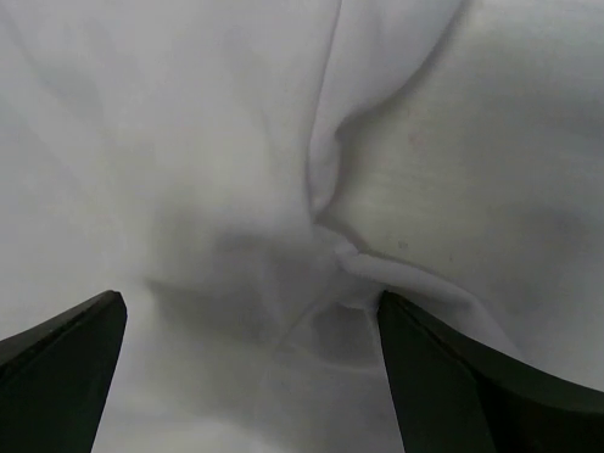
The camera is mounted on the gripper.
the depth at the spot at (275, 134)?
~14.2 centimeters

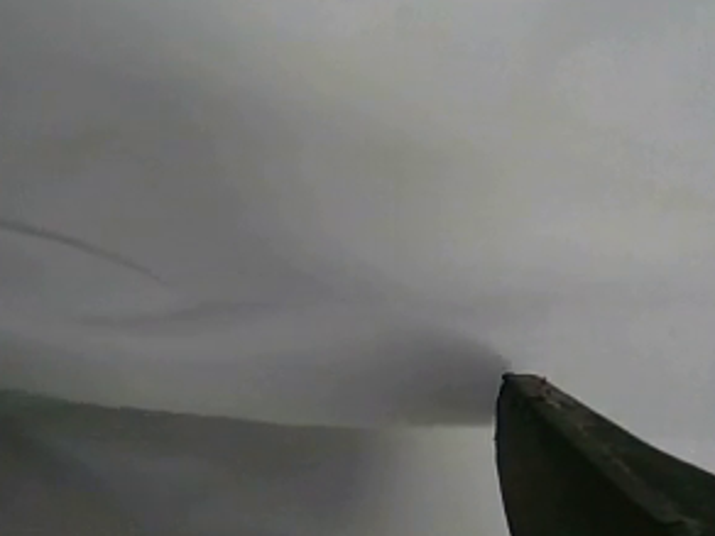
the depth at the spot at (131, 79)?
~13.8 centimeters

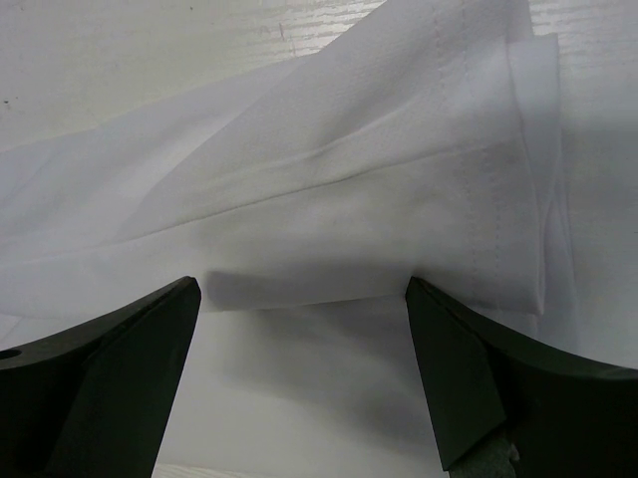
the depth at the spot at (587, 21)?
~10.8 centimeters

